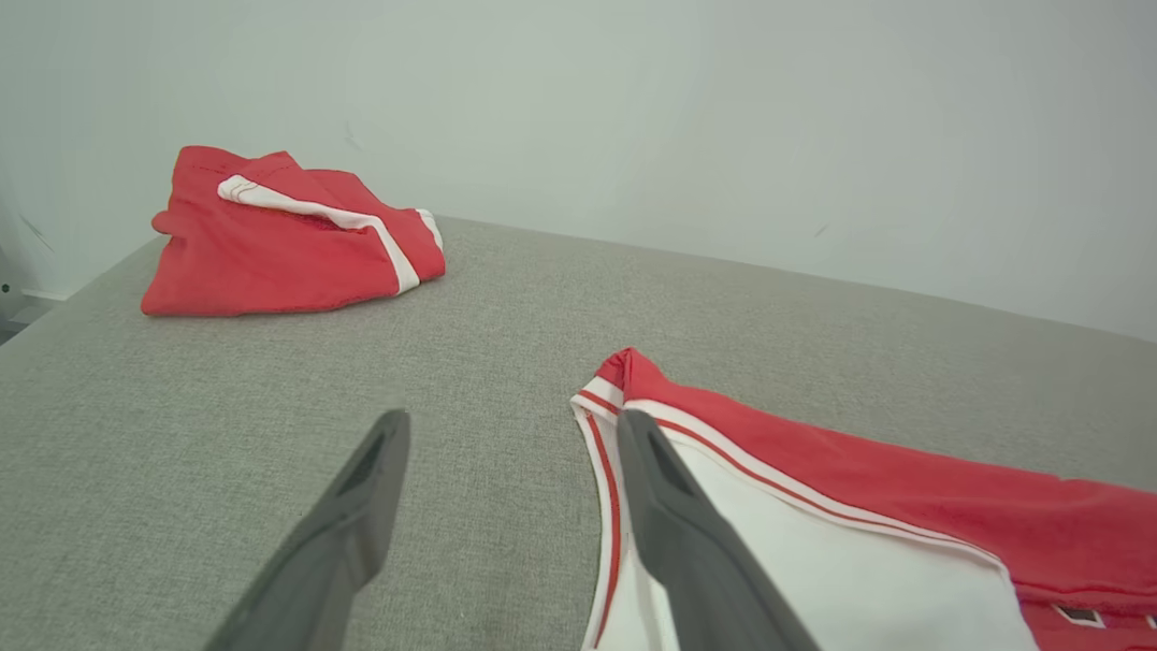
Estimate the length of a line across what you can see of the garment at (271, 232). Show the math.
True size ≈ 17.5 cm
Edges: (156, 230), (440, 236)
Apparent size = √((440 - 156)² + (236 - 230)²) = 284 px
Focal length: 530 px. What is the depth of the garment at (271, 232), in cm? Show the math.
Depth = focal length × true size / apparent size = 530 × 17.5 / 284 = 32.7 cm
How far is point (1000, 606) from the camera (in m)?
0.189
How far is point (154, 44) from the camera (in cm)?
55.3
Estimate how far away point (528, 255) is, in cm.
40.1
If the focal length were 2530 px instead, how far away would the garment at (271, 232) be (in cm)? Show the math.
Depth = focal length × true size / apparent size = 2530 × 17.5 / 284 = 155.9 cm
